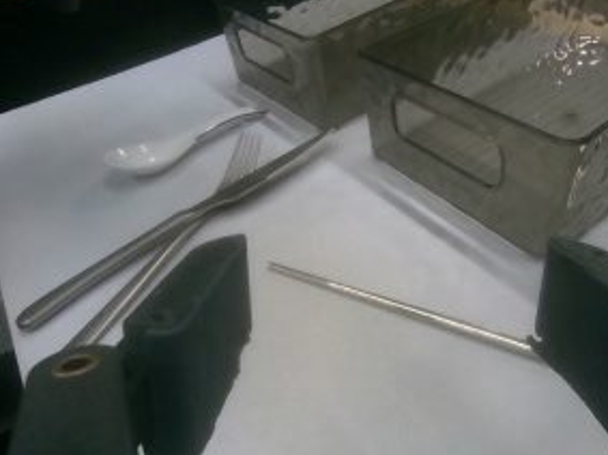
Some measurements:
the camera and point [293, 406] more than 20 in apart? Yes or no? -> No
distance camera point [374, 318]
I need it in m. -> 0.232 m
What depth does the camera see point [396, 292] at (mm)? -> 241 mm
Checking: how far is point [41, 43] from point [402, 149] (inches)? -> 40.8 in
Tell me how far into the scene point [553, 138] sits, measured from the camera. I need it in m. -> 0.189 m
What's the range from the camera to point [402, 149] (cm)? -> 29.3 cm
